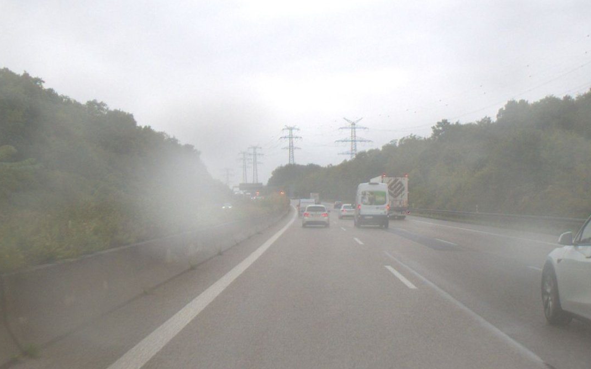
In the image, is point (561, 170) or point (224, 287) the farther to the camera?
point (561, 170)

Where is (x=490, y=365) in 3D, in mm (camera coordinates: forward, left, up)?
(8548, -1887, -1674)

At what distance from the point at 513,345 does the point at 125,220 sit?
851 centimetres

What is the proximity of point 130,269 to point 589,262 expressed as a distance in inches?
299

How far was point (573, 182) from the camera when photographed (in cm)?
6851

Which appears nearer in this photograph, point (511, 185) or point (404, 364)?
point (404, 364)

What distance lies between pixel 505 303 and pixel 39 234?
23.1ft

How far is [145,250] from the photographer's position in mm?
15633

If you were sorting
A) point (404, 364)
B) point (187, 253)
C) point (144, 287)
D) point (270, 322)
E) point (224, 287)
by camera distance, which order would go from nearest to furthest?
1. point (404, 364)
2. point (270, 322)
3. point (144, 287)
4. point (224, 287)
5. point (187, 253)

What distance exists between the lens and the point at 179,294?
50.0 ft

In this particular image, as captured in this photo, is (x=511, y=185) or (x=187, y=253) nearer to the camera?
(x=187, y=253)

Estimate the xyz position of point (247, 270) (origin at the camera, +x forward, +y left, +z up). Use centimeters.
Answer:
(2107, 113, -194)

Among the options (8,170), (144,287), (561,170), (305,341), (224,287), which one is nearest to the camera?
(305,341)

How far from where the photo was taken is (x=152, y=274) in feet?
52.9

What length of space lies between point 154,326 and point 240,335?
58.8 inches

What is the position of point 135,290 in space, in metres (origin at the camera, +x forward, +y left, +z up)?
(14.06, 2.51, -1.59)

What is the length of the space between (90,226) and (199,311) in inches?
93.8

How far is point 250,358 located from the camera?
883 centimetres

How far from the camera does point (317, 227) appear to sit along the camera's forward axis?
55.2 meters

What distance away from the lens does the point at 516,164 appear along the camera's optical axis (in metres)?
73.3

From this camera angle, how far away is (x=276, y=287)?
1636cm

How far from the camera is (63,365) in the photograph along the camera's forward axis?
27.9ft

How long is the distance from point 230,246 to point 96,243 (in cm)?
1747
